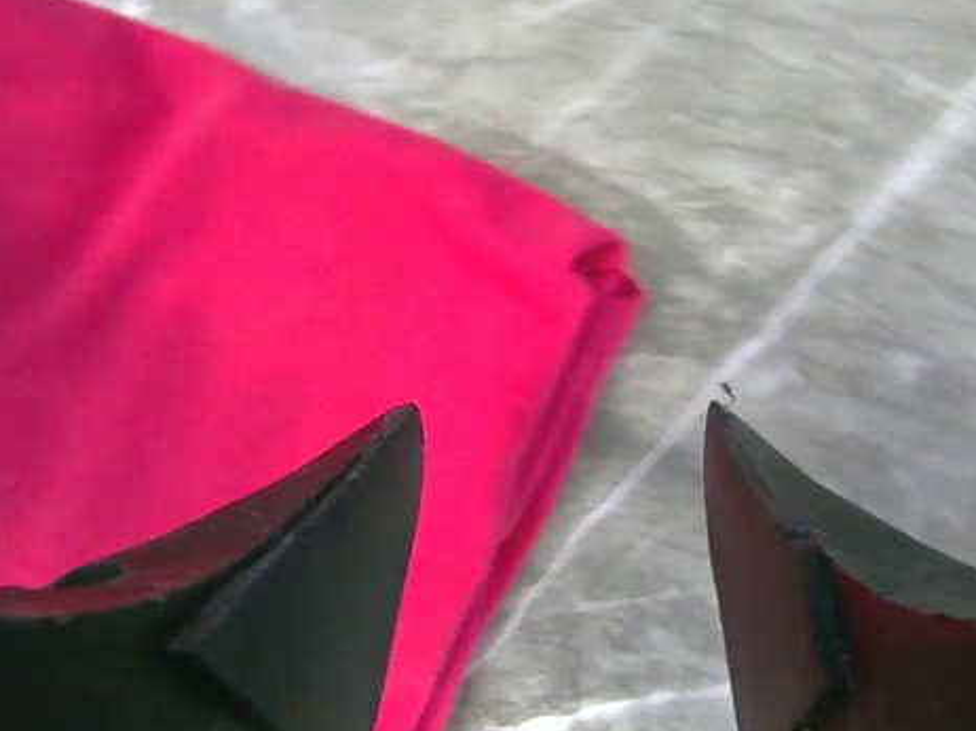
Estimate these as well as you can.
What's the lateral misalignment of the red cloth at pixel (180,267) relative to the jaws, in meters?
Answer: left by 0.090 meters
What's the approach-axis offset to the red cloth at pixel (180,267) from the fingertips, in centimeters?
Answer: ~5.1 centimeters
